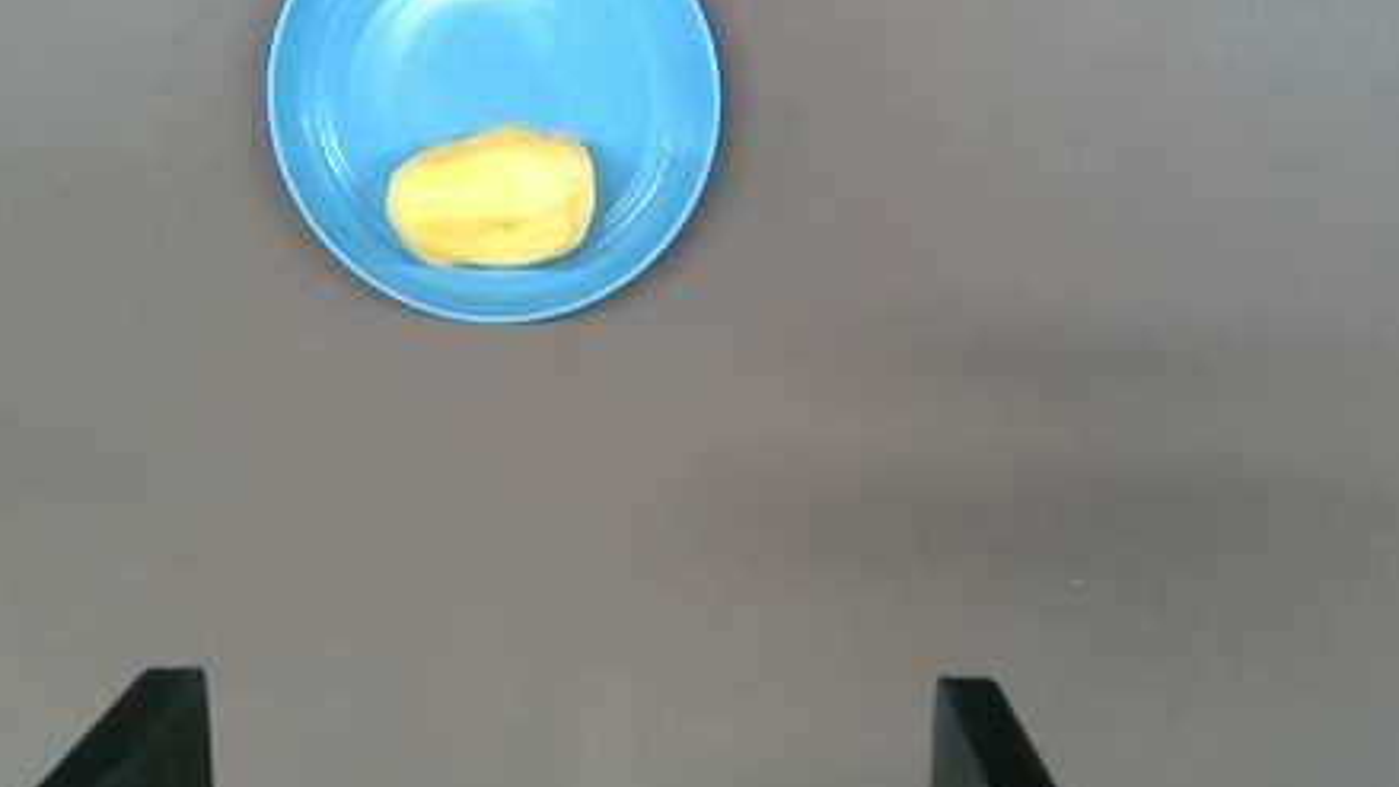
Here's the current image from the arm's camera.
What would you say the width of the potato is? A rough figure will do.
Approximately 60 mm
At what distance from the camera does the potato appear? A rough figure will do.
Approximately 521 mm
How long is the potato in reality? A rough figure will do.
Approximately 89 mm
